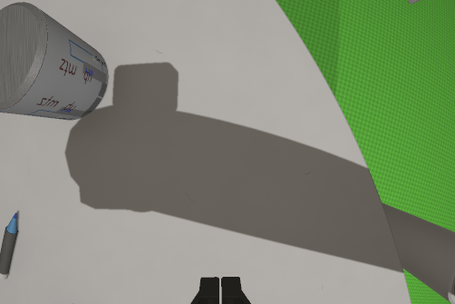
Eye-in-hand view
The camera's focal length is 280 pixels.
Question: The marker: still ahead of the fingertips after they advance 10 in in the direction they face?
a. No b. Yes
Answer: a.

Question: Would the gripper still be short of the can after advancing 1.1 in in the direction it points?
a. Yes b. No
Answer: b.

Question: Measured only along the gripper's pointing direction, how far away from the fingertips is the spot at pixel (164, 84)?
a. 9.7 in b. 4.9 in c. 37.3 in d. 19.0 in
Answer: b.

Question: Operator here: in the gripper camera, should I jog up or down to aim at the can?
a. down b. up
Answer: b.

